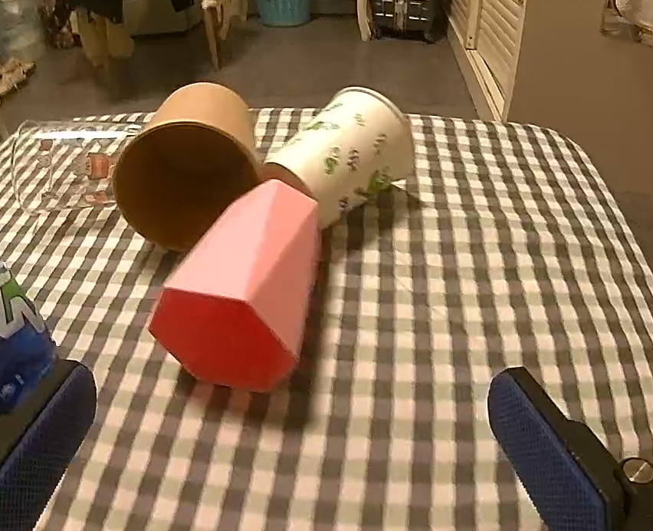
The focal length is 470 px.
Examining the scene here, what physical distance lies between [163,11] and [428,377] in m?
2.30

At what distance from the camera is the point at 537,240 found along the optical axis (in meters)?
0.28

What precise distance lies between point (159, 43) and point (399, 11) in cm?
119.2

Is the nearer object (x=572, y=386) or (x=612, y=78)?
(x=572, y=386)

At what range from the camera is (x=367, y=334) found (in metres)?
0.24

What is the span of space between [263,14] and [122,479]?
242.4 cm

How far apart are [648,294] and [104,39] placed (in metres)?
1.95

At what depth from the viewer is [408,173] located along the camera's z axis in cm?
30.3

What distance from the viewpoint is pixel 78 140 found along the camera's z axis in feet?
0.92

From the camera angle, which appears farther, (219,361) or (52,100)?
(52,100)

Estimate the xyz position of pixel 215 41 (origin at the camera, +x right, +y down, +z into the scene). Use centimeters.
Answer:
(-44.6, -90.9, 173.9)

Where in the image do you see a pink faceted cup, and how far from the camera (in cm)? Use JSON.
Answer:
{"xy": [245, 291], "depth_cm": 17.6}

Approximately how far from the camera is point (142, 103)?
5.235ft

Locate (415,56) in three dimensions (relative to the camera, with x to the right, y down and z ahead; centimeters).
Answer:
(39.5, -89.3, 187.9)

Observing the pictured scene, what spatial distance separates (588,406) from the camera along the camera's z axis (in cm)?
19.8

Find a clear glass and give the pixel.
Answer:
(65, 172)

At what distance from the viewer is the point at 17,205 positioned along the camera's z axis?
0.32 m

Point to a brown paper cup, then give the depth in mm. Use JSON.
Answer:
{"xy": [184, 168], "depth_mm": 294}

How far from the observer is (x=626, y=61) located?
0.91 meters

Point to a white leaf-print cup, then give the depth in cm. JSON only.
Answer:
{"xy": [345, 153], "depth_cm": 26.4}

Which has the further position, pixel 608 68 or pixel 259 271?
pixel 608 68
